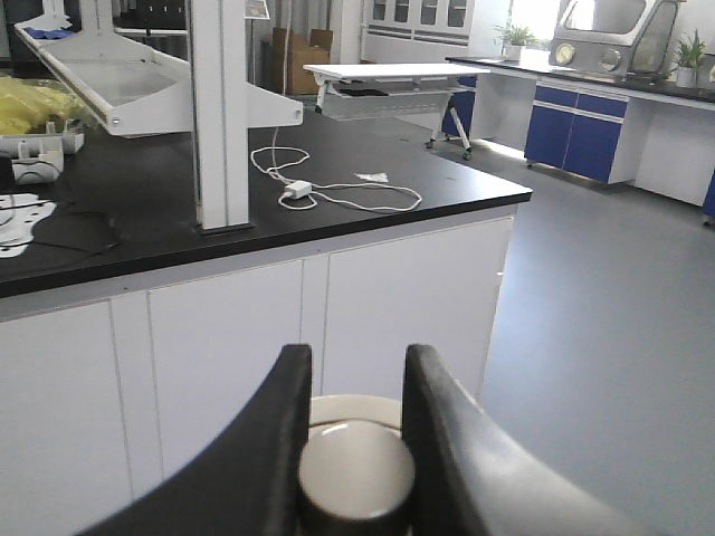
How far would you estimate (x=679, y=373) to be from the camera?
6.493ft

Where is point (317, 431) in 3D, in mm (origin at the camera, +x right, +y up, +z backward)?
(-7, -31, -93)

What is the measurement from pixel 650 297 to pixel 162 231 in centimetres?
231.2

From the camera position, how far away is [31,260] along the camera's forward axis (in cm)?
80.9

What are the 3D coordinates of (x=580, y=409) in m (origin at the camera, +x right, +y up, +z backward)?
(0.698, -0.511, -1.761)

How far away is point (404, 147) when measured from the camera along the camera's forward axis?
64.12 inches

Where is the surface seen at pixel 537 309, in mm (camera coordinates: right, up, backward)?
(756, -260, -2355)

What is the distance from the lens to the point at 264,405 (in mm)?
90

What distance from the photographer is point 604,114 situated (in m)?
3.891

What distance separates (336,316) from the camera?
1.115 metres

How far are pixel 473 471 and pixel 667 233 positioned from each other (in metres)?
3.722

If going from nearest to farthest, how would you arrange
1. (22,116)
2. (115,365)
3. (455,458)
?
(455,458), (115,365), (22,116)

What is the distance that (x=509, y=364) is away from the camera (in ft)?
6.439

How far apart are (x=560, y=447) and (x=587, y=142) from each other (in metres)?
3.005

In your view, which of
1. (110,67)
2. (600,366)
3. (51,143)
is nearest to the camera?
(51,143)

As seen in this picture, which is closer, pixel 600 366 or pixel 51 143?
pixel 51 143

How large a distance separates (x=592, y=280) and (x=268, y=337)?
81.42 inches

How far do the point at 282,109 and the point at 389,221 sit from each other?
296 mm

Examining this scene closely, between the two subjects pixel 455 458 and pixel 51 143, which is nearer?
pixel 455 458

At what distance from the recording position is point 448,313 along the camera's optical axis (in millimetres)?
1310

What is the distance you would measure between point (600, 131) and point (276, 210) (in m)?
3.518

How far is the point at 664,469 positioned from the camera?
153.7 centimetres

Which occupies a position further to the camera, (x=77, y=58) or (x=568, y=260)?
(x=568, y=260)
